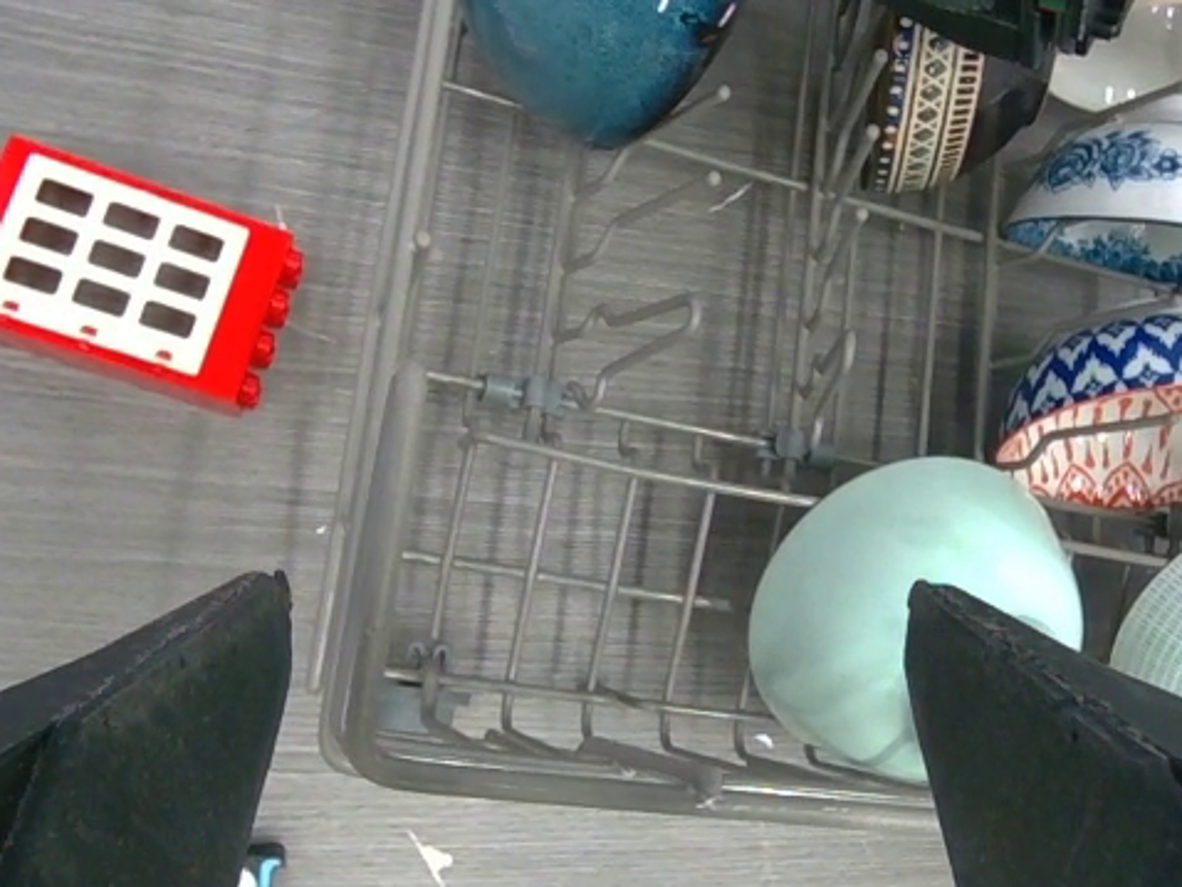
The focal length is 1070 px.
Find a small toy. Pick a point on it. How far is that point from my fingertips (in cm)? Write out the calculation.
Where the fingertips would meet: pixel (594, 602), depth ≈ 14.9 cm
Small toy: pixel (114, 275), depth ≈ 35.3 cm
Forward = object depth - fingertip depth = 35.3 - 14.9 = 20.4 cm
Right of the fingertips ≈ -16.3 cm
Down from the fingertips ≈ -8.4 cm
Total distance = √(forward² + right² + down²) = √(20.4² + (-16.3)² + (-8.4)²) = 27.4 cm
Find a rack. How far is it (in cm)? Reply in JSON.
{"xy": [515, 497], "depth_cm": 41.6}
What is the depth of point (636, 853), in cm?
41.1
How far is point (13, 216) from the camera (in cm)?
34.6
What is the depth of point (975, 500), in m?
0.342
